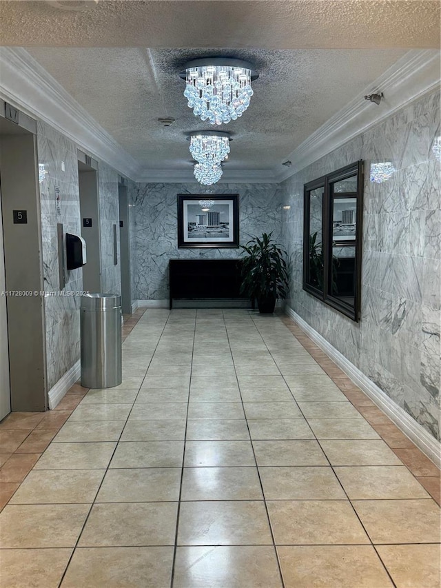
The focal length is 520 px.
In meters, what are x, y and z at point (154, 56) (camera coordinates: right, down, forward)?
(-0.43, -1.54, 3.39)

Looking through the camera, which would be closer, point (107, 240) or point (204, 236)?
point (107, 240)

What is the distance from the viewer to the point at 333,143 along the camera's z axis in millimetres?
5879

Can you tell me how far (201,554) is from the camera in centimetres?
241

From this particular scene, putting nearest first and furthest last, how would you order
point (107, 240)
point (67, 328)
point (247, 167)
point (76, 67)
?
point (76, 67) < point (67, 328) < point (107, 240) < point (247, 167)

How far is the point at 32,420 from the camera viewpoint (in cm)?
412

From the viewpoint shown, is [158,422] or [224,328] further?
[224,328]

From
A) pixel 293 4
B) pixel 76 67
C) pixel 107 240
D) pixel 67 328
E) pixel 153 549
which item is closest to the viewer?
pixel 293 4

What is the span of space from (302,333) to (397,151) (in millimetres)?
3965

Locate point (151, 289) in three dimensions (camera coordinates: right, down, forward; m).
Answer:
(-1.36, -0.09, 10.22)

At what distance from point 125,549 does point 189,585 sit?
15.9 inches

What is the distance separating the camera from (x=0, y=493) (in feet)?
9.80

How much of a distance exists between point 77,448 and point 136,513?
0.99 m

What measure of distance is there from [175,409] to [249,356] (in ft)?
6.52

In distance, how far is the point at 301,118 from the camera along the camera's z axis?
17.4ft

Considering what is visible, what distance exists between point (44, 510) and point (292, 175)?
7075 mm

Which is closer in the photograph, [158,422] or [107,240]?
[158,422]

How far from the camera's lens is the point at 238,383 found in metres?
5.10

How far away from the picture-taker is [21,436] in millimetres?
3801

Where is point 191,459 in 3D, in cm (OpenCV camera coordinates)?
(-19, 108, 341)

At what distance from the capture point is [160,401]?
4570 millimetres

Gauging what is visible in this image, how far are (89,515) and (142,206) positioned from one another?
310 inches

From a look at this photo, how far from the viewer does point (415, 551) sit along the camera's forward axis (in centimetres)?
243
